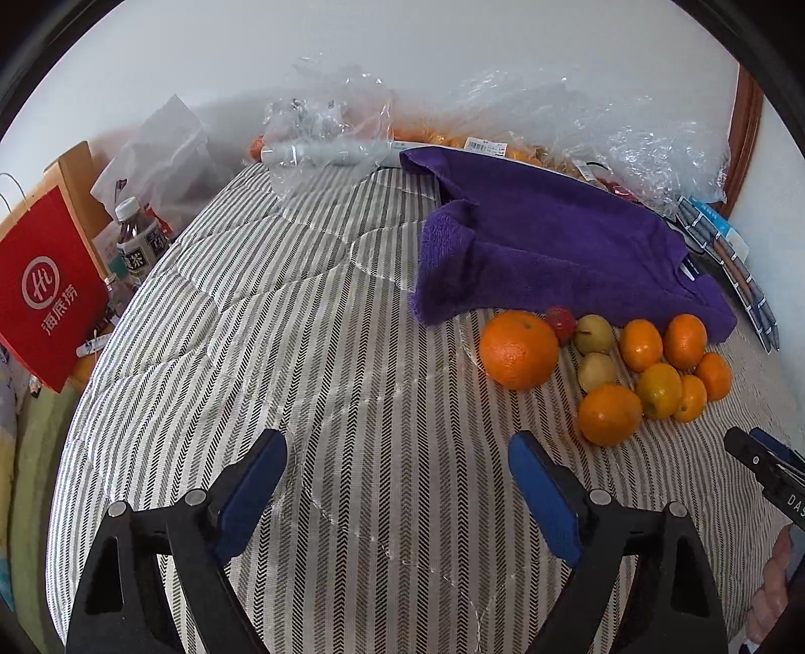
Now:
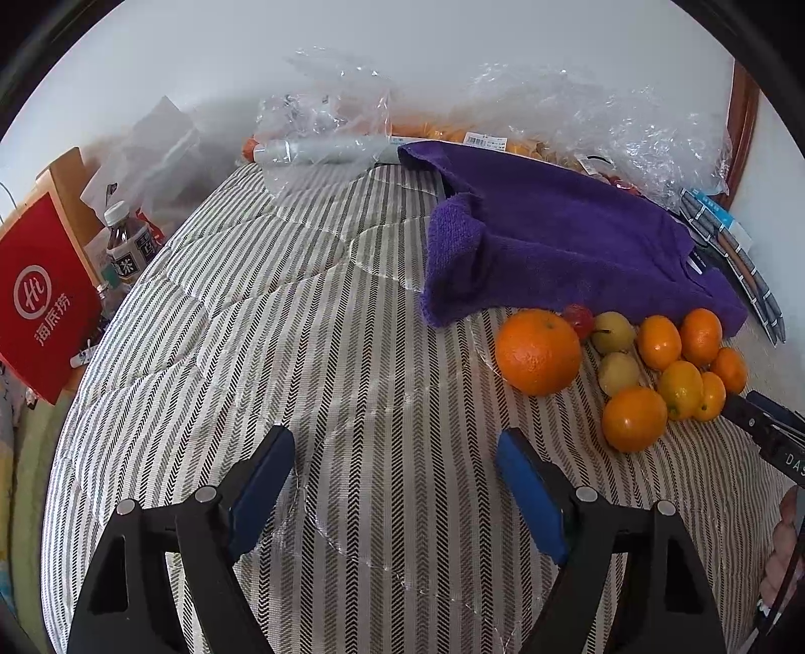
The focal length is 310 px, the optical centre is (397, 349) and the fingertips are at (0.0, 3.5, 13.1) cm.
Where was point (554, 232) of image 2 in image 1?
[544, 239]
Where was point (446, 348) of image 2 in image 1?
[435, 345]
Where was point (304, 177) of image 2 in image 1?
[309, 180]
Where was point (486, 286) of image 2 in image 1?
[475, 289]
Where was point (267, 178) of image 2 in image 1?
[274, 180]
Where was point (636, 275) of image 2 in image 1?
[623, 280]
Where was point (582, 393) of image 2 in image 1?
[561, 390]
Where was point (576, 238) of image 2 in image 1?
[566, 244]
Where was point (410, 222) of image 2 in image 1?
[409, 225]
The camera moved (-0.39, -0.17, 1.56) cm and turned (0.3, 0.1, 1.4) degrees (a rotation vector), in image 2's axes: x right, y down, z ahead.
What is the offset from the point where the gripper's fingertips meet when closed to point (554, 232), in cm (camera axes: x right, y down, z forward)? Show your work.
In image 1: (544, 239)
Lens distortion: too large to triangulate
Depth: about 22.7 cm
Right of the camera: about 13.4 cm
Down from the camera: about -10.0 cm
Offset = (right, down, depth) - fingertips = (13.4, -10.0, 22.7) - (0.0, 3.5, 13.1) = (13.4, -13.5, 9.6) cm
Between the fingers? no
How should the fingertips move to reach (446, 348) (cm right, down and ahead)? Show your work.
In image 1: (435, 345)
Lens distortion: too large to triangulate
Depth: about 15.2 cm
Right of the camera = (x - centre x) * depth / focal length = (446 - 397) * 15.2 / 310 = 2.4 cm
Down from the camera = (y - centre y) * depth / focal length = (348 - 349) * 15.2 / 310 = 0.0 cm
Offset = (right, down, depth) - fingertips = (2.4, 0.0, 15.2) - (0.0, 3.5, 13.1) = (2.4, -3.5, 2.1) cm
Between the fingers? no
